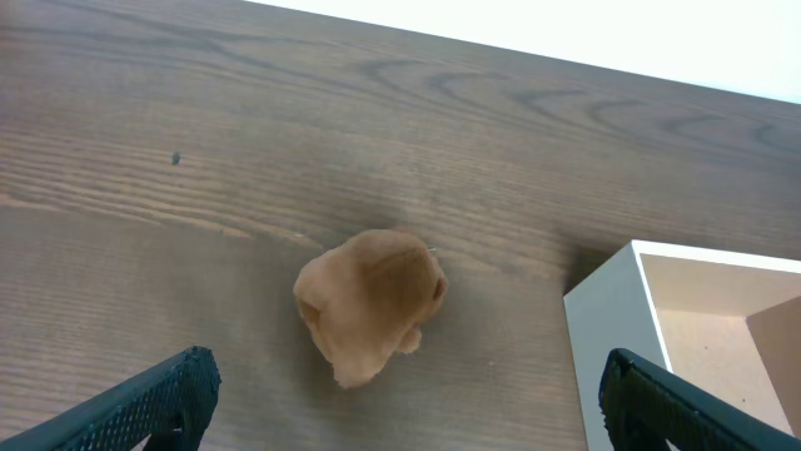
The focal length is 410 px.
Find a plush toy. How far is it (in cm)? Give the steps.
Position in the image: (371, 287)
Opposite edges: (312, 336), (438, 266)
Size in the image = sqrt((438 - 312)^2 + (336 - 266)^2) = 144 px
True size: about 9.7 cm
Depth = focal length * true size / size in the image = 410 * 9.7 / 144 = 27.6 cm
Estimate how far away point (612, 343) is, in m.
0.287
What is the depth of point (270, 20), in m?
0.514
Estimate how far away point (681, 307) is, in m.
0.361
